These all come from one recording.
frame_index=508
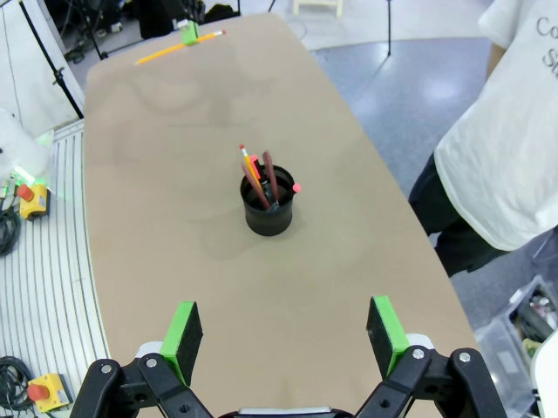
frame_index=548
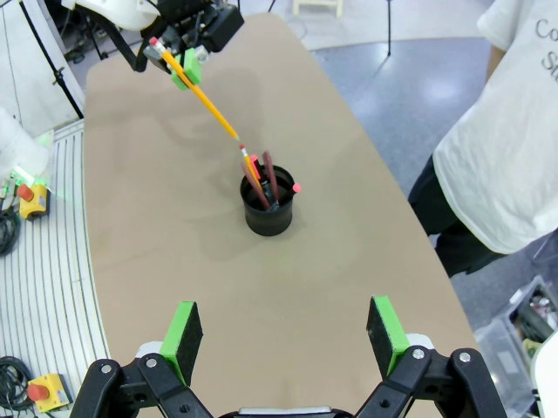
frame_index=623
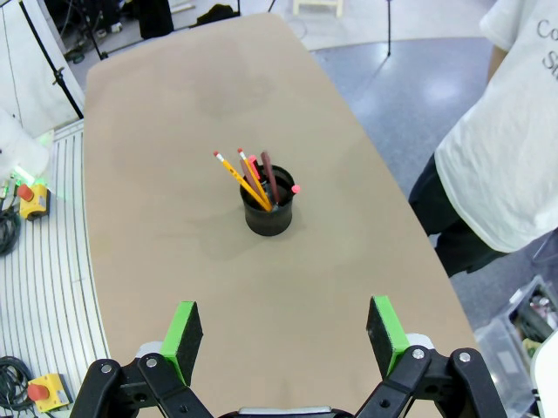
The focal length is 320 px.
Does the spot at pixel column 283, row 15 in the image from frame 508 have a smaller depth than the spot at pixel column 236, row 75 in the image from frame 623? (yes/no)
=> no
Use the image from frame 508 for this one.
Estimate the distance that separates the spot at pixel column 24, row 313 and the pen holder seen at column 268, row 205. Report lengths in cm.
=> 68.7
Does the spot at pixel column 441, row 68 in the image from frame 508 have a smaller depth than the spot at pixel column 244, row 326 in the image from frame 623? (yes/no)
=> no
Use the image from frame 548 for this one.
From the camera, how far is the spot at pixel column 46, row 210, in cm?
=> 70.5
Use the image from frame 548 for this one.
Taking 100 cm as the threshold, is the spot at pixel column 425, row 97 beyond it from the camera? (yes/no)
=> yes
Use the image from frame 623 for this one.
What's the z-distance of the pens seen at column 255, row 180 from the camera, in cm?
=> 47.1
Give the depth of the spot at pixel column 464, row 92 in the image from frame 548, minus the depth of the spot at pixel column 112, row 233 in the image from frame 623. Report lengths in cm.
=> 148.8
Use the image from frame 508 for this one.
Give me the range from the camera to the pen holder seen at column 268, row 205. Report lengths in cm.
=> 49.3
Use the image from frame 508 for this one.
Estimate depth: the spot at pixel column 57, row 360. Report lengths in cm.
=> 55.3
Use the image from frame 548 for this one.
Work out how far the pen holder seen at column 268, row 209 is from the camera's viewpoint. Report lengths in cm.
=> 49.6
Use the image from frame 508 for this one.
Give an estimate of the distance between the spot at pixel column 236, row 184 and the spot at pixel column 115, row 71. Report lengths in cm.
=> 53.1
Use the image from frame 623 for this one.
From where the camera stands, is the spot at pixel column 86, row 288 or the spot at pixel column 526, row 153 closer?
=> spot at pixel column 526, row 153
